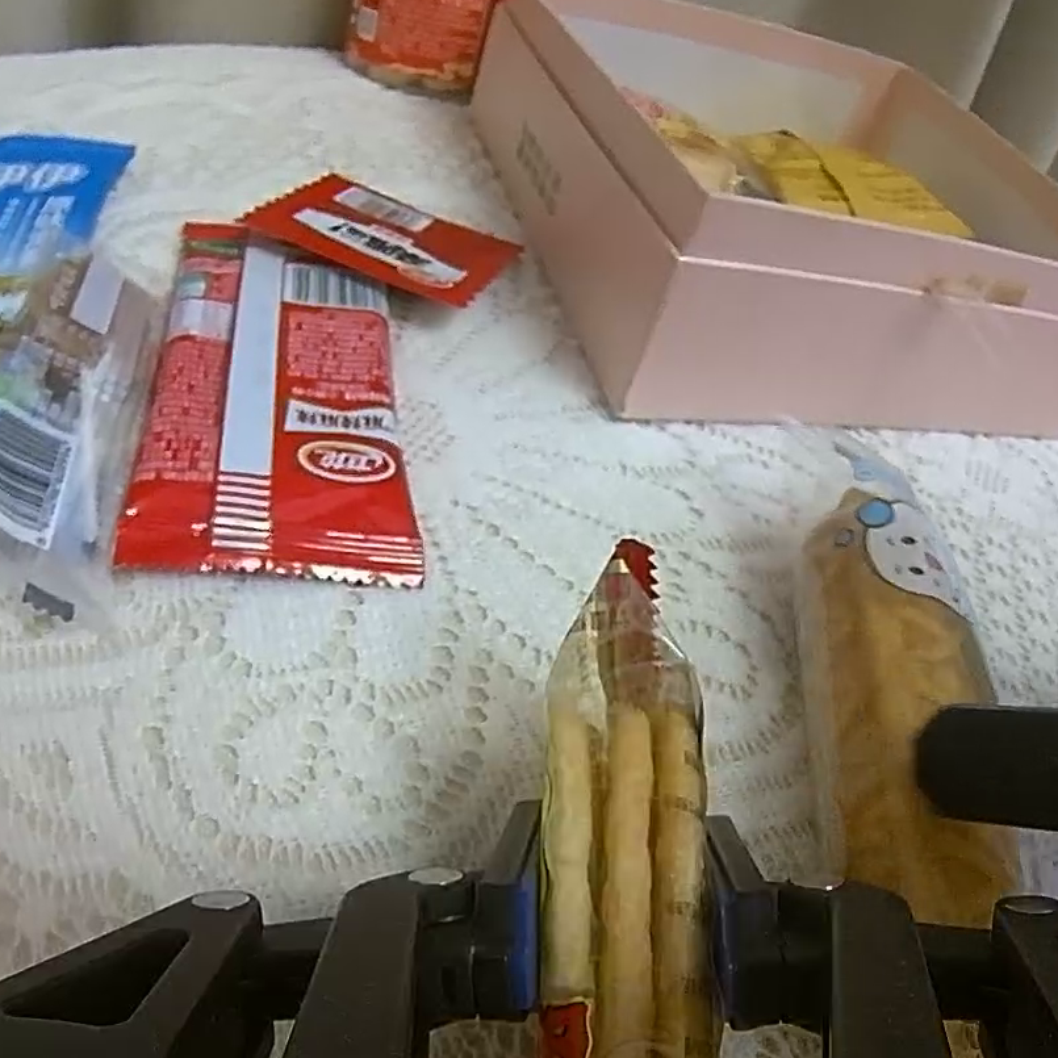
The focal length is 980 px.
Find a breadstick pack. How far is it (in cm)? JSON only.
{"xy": [628, 1029], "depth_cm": 10.4}
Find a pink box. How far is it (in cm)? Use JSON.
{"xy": [710, 305], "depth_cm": 23.7}
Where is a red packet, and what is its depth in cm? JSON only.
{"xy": [417, 251], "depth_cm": 27.4}
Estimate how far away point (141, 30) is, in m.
0.368
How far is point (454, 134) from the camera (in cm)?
35.6
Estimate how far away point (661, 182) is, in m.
0.230
